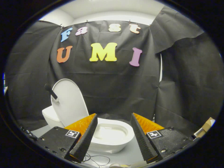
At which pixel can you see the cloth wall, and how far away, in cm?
(116, 88), 109.3 cm

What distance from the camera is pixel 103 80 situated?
1.086 meters

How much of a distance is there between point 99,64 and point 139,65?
56.0cm

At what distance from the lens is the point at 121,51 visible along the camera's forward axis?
96.7cm

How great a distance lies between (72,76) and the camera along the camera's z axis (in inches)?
44.30

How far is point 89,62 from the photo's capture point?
1055 mm

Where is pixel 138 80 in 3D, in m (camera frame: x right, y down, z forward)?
(0.374, -0.064, 1.029)

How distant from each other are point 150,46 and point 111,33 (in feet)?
2.141

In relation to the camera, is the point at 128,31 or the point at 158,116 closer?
the point at 158,116

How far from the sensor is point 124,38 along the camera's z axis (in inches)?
35.97

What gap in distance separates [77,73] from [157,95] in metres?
1.253

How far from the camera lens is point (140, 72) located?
39.12 inches

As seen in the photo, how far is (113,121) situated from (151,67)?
88.9 cm

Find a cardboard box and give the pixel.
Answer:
(207, 126)

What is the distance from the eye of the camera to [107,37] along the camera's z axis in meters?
0.949

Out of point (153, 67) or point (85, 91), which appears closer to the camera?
point (153, 67)

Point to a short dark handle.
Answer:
[50,91]

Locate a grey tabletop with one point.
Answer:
(131, 155)

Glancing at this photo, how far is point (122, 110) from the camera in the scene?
1.155 metres

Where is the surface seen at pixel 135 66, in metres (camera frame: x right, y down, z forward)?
(0.320, -0.287, 0.986)
